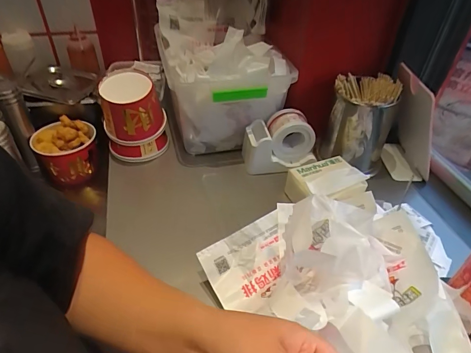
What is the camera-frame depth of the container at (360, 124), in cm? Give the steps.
Opposite edges: (382, 73), (358, 169)
Physical size parallel to the image plane: about 20.9 cm
Size in pixels = sqrt((382 - 358)^2 + (169 - 73)^2) = 99 px
Focal length: about 340 px
Depth = focal length * physical size / size in pixels = 340 * 20.9 / 99 = 71.8 cm
